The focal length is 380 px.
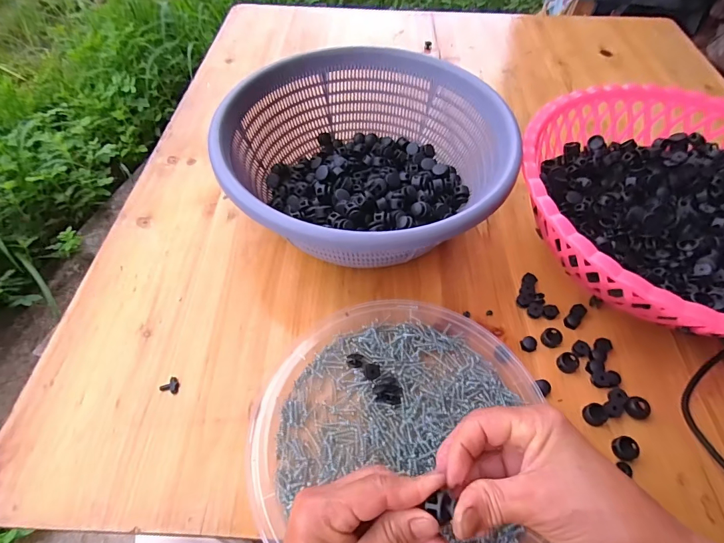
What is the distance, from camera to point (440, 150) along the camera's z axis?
0.473 meters

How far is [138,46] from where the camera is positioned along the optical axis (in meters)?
1.682

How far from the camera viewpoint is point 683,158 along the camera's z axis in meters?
0.415

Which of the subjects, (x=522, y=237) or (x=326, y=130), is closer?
(x=522, y=237)

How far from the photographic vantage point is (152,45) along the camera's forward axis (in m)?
1.729

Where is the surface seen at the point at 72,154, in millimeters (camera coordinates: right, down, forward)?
(-1194, -485, 1583)

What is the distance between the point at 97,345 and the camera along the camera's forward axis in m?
0.354

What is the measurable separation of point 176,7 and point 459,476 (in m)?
2.216

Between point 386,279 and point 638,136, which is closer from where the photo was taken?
point 386,279

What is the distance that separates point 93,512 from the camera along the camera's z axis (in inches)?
11.05

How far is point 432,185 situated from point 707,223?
271 mm

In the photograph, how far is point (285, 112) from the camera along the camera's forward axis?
0.448 metres

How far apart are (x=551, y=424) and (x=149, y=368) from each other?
1.058ft

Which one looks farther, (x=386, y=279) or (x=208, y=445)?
(x=386, y=279)

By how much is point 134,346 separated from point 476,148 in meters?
0.399

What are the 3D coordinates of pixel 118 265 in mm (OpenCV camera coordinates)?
(-256, -6, 403)

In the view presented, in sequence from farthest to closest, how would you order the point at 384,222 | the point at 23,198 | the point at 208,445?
1. the point at 23,198
2. the point at 384,222
3. the point at 208,445

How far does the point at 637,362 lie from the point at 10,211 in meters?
1.937

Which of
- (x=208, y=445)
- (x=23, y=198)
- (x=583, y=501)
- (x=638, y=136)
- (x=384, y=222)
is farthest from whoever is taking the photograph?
(x=23, y=198)

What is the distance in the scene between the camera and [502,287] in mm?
398

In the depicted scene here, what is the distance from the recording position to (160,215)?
446 mm

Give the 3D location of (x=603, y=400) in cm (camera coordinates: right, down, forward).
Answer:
(21.1, 11.2, 33.4)

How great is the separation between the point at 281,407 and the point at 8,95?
2348mm
